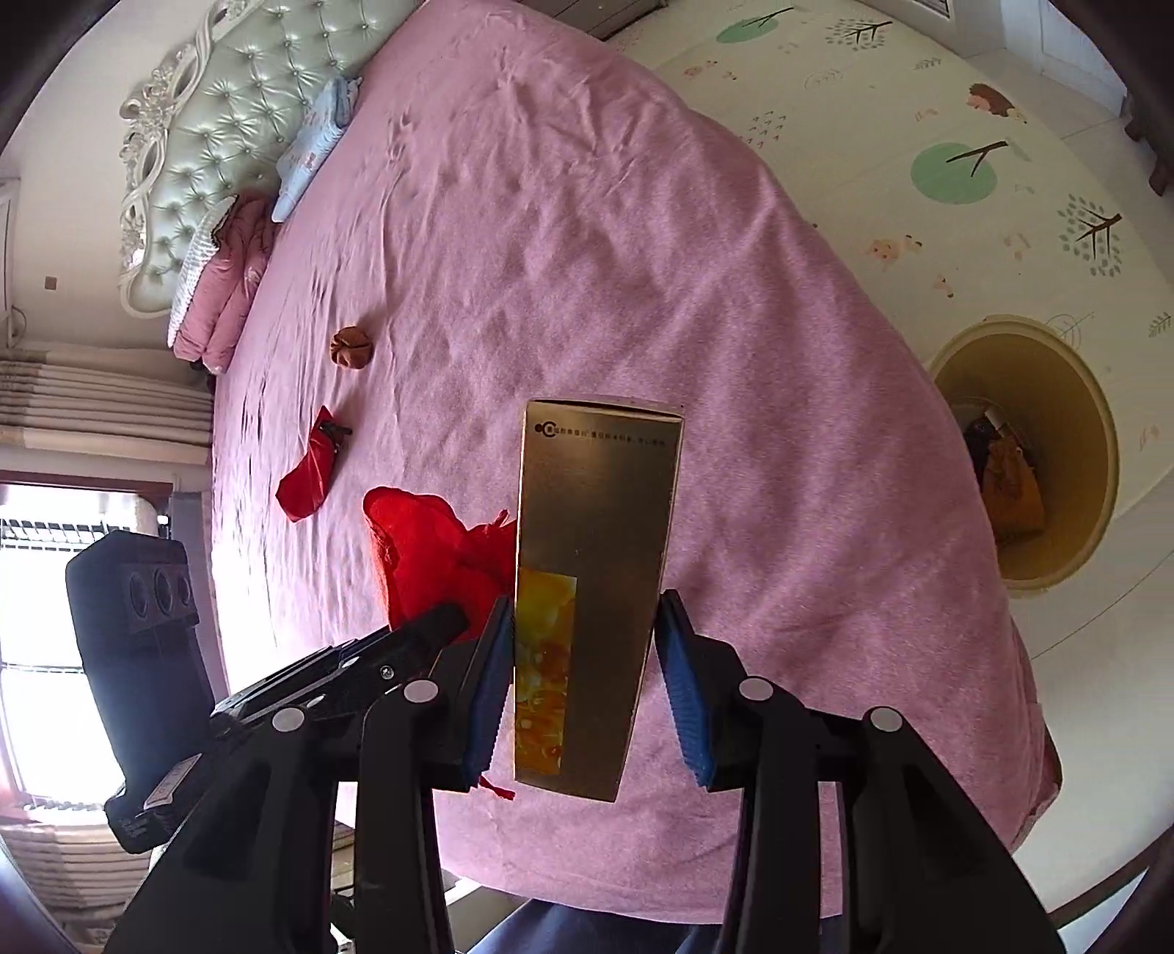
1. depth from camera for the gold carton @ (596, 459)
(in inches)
3.8 inches.
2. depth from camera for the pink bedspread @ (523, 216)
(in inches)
13.4 inches.
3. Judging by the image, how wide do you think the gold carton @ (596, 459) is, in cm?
3.4 centimeters.
